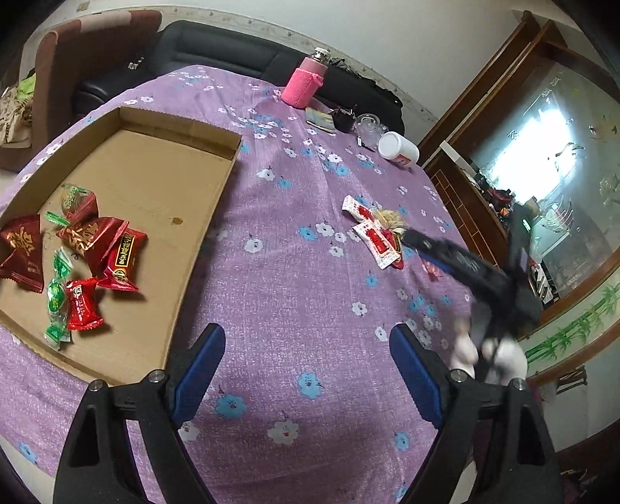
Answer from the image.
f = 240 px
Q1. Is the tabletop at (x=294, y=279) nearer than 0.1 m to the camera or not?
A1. No

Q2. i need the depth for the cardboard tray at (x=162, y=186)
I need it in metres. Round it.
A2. 0.22

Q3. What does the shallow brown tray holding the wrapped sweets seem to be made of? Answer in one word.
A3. Cardboard

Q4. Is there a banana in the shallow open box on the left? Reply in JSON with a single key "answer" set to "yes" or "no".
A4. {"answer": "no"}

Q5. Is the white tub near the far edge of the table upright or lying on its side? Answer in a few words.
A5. Lying on its side

